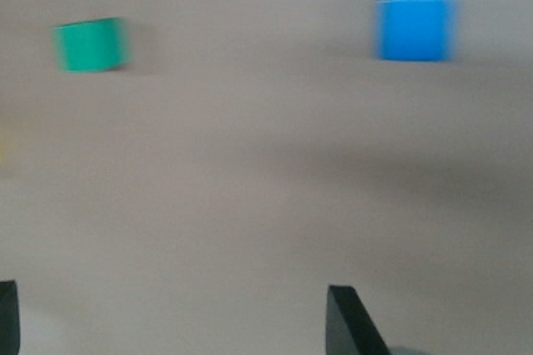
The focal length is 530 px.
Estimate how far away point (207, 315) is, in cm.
61.9
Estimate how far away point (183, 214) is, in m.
0.60
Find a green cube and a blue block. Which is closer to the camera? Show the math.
Green cube: at (92, 45), depth ≈ 52.8 cm
Blue block: at (414, 25), depth ≈ 41.0 cm
Depths: 41.0 < 52.8
Closer to the camera: blue block
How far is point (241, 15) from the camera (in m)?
0.51
